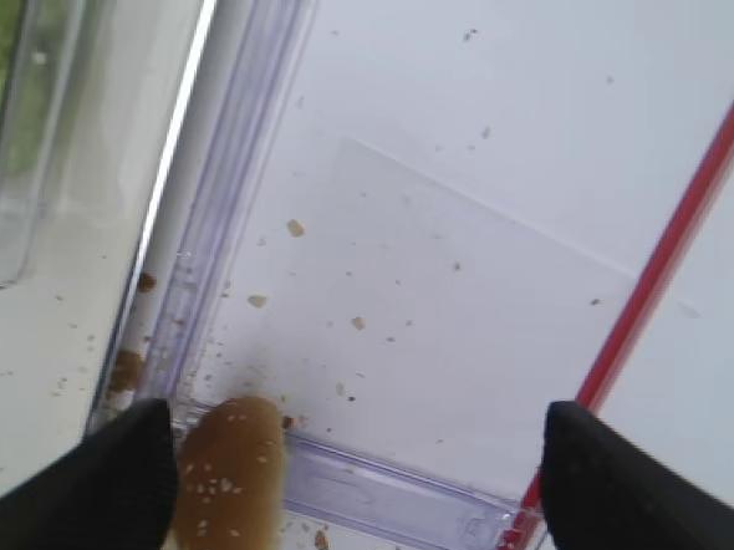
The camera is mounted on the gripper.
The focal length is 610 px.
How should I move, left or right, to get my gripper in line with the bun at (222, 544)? I'm going with left.
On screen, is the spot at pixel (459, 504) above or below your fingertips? The spot at pixel (459, 504) appears below the fingertips in the image.
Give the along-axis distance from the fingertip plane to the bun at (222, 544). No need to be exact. That'd be 39 mm.
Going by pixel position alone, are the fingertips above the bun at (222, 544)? Yes.
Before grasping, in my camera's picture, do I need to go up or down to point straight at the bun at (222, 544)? Needs to go down.
